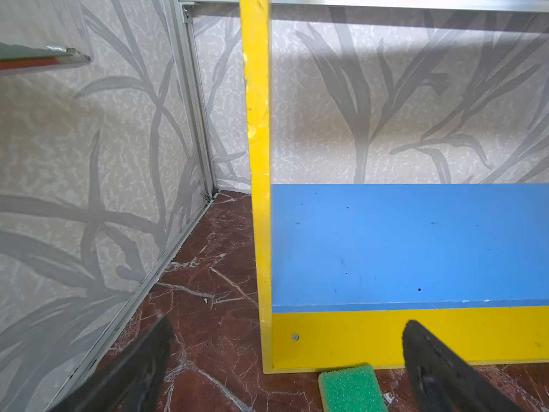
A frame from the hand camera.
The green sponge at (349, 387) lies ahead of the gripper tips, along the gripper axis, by 9 centimeters.
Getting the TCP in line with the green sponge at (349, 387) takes 8 centimeters right and 22 centimeters down.
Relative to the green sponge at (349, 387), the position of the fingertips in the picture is higher.
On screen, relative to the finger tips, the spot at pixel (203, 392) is lower.
